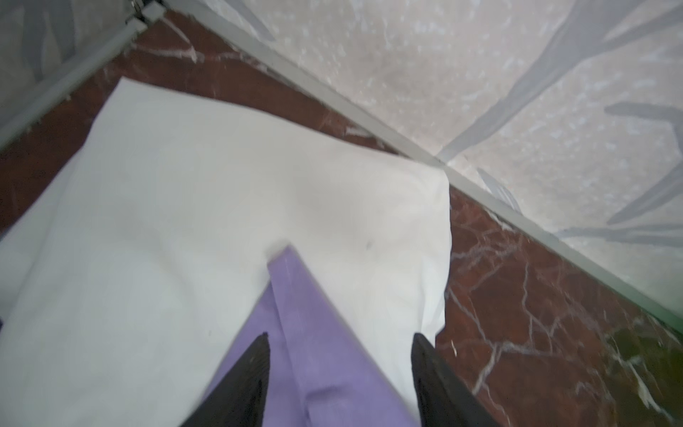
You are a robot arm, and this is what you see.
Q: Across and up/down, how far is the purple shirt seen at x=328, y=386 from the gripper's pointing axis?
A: Shift 7 mm to the left and 86 mm down.
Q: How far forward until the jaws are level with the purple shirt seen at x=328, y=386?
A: 36 mm from the fingertips.
